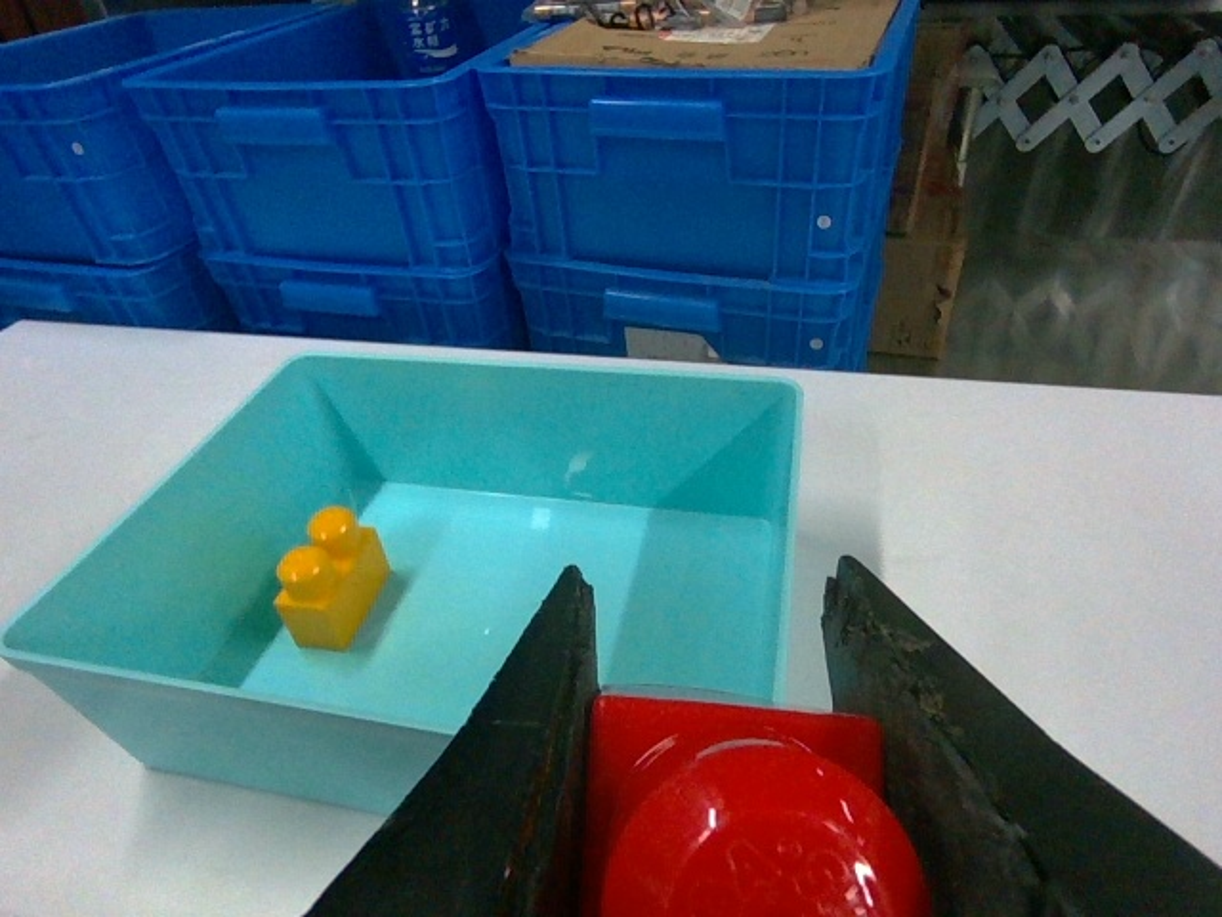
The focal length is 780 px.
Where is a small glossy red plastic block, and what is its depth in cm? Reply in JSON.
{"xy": [728, 810], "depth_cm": 6.5}
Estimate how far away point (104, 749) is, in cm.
39.3
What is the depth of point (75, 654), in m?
0.351
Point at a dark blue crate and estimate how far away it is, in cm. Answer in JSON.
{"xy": [277, 295], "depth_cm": 75.3}
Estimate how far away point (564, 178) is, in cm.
63.3
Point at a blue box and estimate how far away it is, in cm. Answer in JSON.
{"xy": [90, 191], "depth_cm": 69.4}
